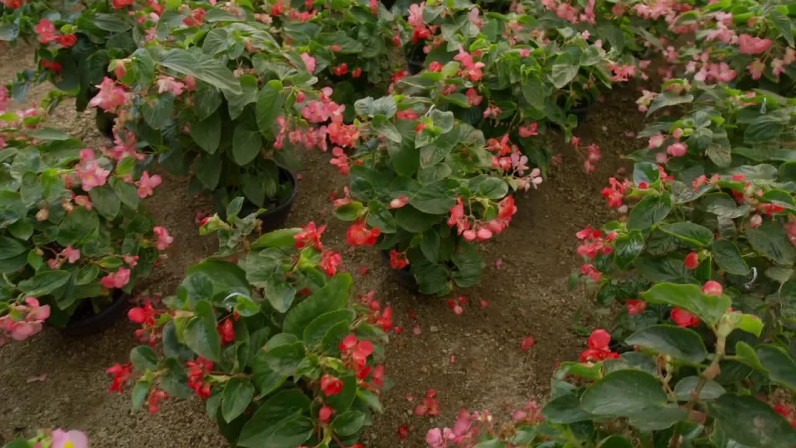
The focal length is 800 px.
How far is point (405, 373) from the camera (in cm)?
182.1
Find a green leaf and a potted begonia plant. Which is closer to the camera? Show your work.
Green leaf: pixel (689, 300), depth: about 109.1 cm
Potted begonia plant: pixel (426, 190), depth: about 159.0 cm
Compare the depths: 109.1 < 159.0
Closer to the camera: green leaf
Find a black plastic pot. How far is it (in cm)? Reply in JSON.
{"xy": [96, 320], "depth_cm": 180.5}
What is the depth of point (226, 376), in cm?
127.6
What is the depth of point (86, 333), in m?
1.838
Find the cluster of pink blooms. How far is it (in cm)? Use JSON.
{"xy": [480, 224], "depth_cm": 157.1}
